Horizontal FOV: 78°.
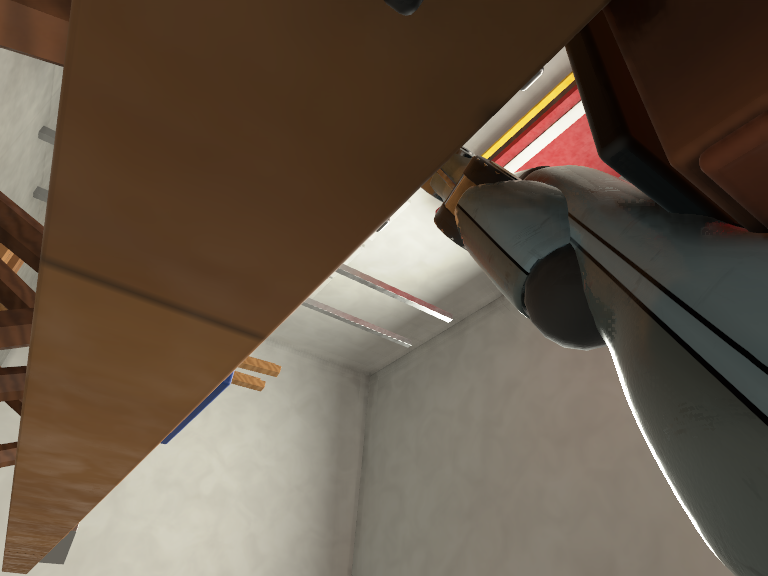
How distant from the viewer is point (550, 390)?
166.85 inches

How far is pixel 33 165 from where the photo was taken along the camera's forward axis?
9.809ft

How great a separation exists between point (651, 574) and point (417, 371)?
3456mm

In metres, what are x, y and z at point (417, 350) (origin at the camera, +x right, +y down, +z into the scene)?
(0.446, 0.833, 6.340)

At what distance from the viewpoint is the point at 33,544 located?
76.5 cm

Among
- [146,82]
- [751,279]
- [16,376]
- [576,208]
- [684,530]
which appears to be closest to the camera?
[751,279]

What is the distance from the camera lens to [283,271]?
0.431 feet

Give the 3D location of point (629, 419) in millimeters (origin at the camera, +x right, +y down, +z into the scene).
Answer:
(1819, 974, 3525)

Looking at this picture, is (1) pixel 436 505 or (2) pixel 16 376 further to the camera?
(1) pixel 436 505

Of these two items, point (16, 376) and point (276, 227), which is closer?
point (276, 227)

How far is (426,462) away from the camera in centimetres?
529.7

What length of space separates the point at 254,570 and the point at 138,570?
115.7 cm

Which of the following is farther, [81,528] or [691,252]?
[81,528]

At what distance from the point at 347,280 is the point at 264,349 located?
1.875 metres

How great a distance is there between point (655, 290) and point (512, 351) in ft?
16.279

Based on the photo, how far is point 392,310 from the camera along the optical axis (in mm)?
5701

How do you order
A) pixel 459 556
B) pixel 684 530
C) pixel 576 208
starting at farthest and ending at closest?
1. pixel 459 556
2. pixel 684 530
3. pixel 576 208

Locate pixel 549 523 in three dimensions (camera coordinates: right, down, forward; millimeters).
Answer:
(1304, 1855, 3748)

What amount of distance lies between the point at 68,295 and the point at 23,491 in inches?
14.99

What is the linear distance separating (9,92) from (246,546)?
475.8 centimetres

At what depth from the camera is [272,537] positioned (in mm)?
5362

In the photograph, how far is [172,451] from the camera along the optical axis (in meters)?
5.190

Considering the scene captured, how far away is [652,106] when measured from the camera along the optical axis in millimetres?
71
